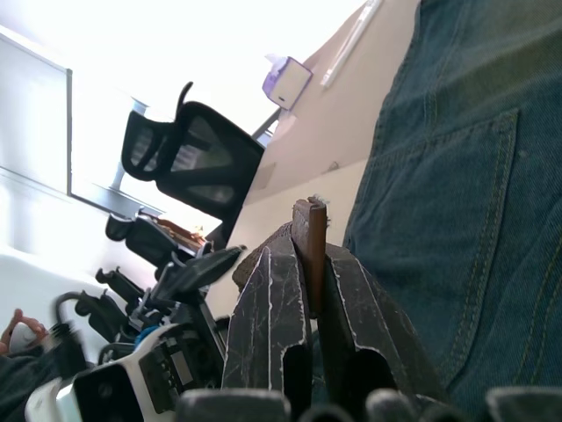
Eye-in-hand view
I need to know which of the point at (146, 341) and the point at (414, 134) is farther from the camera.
the point at (414, 134)

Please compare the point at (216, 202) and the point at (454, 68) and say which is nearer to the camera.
the point at (454, 68)

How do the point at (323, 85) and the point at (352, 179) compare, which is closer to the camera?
the point at (352, 179)

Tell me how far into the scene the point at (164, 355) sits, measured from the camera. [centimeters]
19.6 centimeters

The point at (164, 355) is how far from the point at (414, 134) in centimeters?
26.8 centimeters

